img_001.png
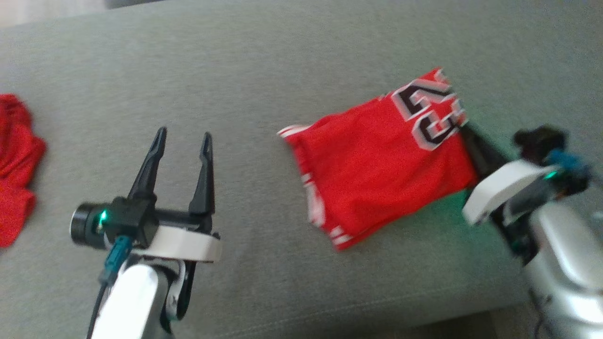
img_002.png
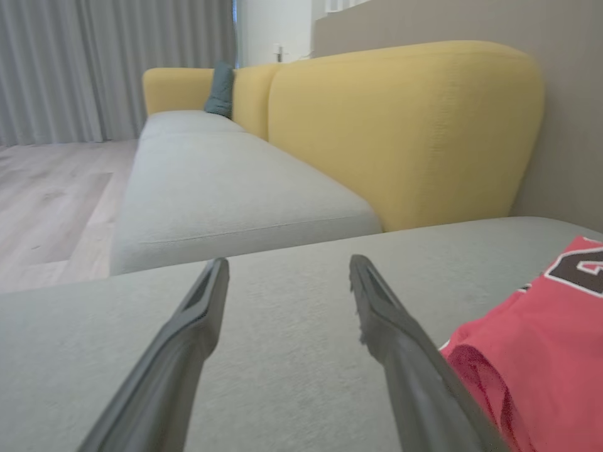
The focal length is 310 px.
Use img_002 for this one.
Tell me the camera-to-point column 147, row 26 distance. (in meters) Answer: 2.94 m.
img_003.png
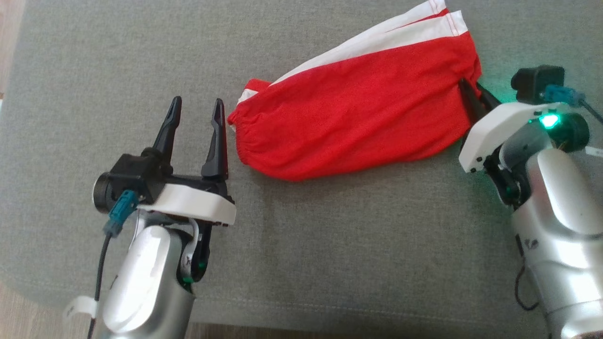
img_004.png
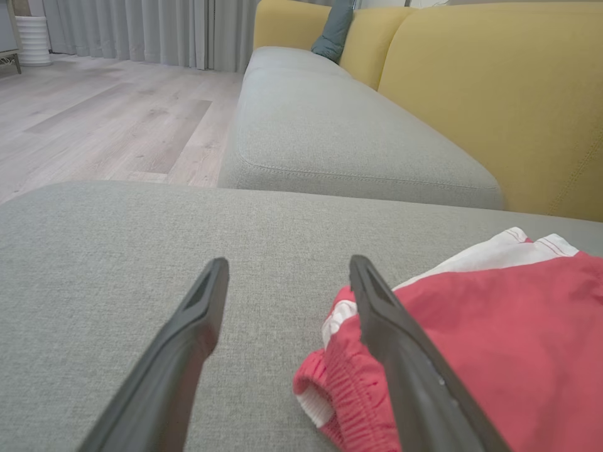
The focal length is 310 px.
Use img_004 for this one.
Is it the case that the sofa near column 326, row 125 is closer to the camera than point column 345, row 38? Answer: Yes.
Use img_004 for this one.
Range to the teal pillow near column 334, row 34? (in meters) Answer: 2.10 m.
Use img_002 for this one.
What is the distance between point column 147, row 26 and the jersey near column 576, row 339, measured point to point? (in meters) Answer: 3.80 m.
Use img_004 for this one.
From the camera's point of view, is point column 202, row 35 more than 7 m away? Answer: No.
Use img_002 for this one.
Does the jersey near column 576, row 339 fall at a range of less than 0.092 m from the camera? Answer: No.
